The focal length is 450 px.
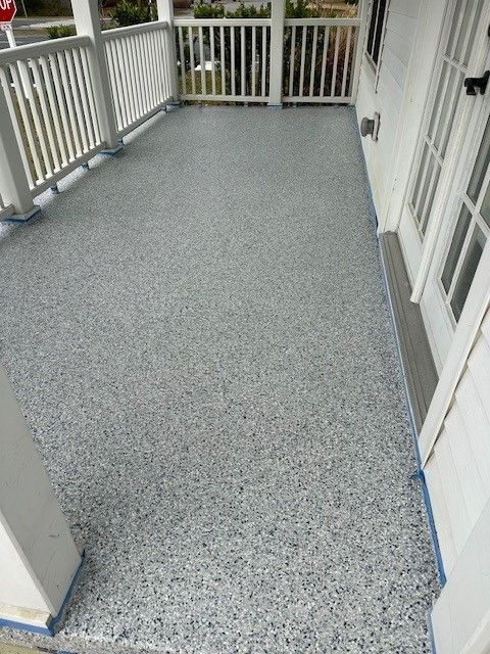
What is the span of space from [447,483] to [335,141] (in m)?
3.90

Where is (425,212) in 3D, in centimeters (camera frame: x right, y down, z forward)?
(82, -52, 204)

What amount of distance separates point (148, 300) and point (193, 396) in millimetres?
699

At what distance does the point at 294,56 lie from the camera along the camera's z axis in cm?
540

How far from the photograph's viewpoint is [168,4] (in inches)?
198

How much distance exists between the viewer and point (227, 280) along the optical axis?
228 centimetres

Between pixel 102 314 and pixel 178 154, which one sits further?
pixel 178 154

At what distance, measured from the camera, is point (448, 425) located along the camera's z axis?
3.80 ft

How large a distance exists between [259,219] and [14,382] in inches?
71.6

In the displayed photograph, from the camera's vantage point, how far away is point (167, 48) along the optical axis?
202 inches

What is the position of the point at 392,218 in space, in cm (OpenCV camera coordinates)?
(82, -61, 249)

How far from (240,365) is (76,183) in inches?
96.1

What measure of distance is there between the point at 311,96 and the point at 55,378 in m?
5.12

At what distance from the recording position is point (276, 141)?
14.3 ft

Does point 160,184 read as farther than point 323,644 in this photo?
Yes

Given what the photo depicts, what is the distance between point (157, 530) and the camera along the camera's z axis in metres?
1.20

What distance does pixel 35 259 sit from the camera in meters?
2.45

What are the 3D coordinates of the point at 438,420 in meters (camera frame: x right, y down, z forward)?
(0.52, 0.25, 1.20)

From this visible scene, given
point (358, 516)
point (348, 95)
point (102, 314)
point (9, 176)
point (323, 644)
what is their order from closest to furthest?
point (323, 644) < point (358, 516) < point (102, 314) < point (9, 176) < point (348, 95)

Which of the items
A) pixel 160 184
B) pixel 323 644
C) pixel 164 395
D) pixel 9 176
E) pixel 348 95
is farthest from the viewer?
pixel 348 95

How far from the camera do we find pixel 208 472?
4.42 ft

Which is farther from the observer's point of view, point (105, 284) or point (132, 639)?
point (105, 284)

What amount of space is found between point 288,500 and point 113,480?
20.3 inches
